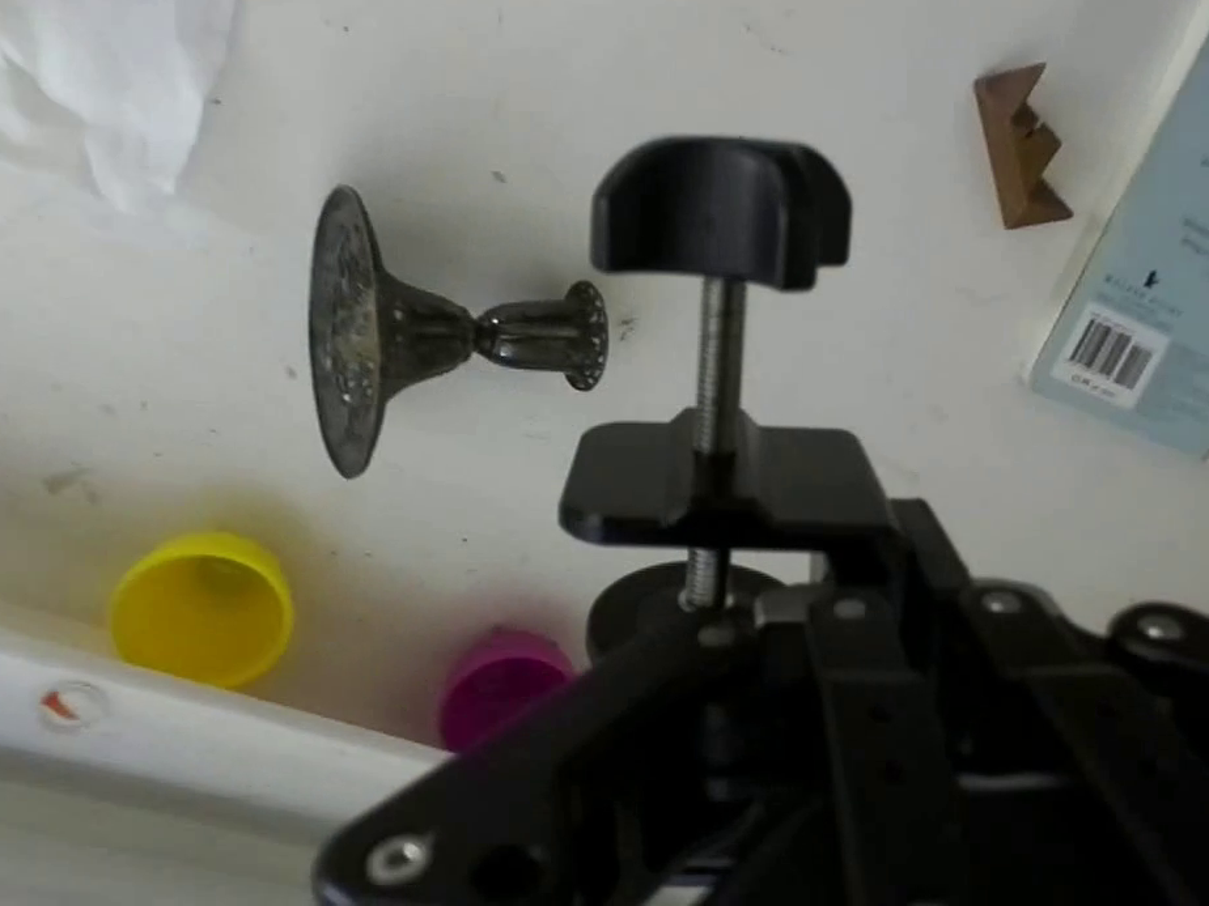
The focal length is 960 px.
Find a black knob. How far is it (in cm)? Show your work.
Location: (724, 208)
Endpoints: (594, 196), (849, 223)
Apparent size = √((849 − 594)² + (223 − 196)²) = 256 px
Actual size ≈ 3.7 cm
Depth = focal length × actual size ÷ apparent size = 960 × 3.7 ÷ 256 = 13.9 cm
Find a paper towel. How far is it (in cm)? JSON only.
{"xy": [49, 60], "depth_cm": 30.1}
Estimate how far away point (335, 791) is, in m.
0.34
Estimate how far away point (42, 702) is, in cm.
29.6
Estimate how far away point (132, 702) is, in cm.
30.3
